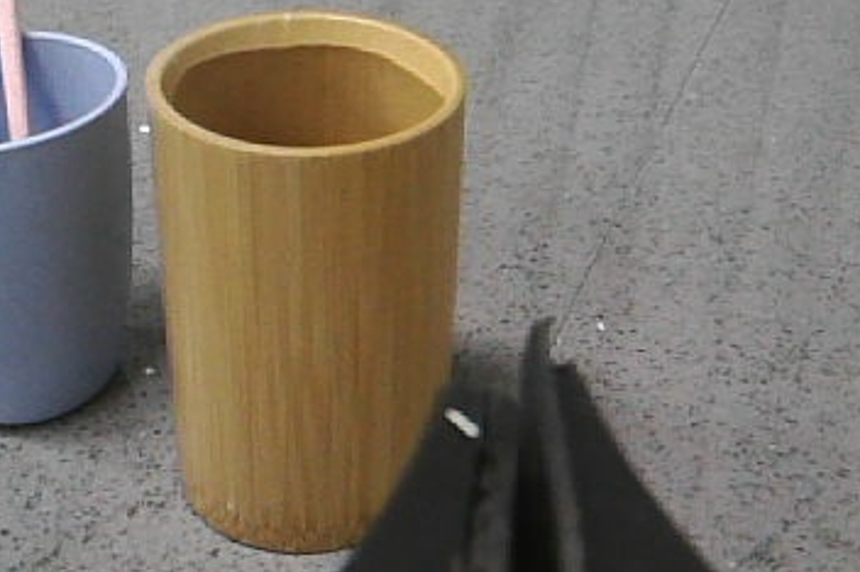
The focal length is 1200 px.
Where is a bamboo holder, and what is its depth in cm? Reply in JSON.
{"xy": [321, 204], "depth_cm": 28.4}
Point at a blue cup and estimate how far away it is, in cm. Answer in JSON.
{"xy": [1, 235], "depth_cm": 33.0}
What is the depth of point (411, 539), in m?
0.08
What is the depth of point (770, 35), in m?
0.68
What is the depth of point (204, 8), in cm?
67.5
